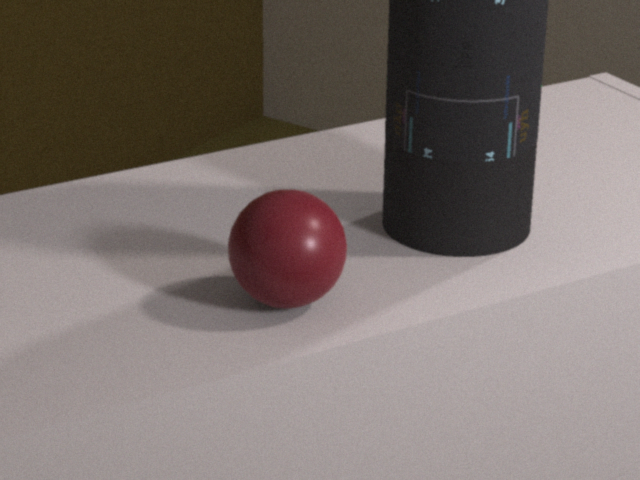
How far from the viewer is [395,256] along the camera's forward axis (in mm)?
599

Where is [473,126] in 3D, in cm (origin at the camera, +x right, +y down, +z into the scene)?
(5.7, -4.2, 57.6)

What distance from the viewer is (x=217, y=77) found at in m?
4.223

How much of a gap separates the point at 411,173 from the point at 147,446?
0.513 feet

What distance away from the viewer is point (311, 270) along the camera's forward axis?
0.537 metres

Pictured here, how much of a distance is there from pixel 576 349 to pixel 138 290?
0.558 feet

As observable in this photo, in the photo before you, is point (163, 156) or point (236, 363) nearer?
point (236, 363)

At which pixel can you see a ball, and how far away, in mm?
(287,248), 533 mm

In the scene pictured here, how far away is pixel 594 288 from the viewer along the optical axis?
589mm

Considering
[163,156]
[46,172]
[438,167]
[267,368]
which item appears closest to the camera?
[267,368]

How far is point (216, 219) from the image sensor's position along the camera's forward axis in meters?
0.628

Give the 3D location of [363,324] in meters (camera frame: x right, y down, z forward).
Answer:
(0.015, 0.030, 0.549)

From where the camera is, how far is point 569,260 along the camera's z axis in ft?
1.961

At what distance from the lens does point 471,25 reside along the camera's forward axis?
55.9cm

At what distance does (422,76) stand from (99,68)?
3.317 metres

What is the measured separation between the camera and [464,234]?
0.595m

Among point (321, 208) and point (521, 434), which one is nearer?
point (321, 208)

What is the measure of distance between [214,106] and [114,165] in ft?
1.346
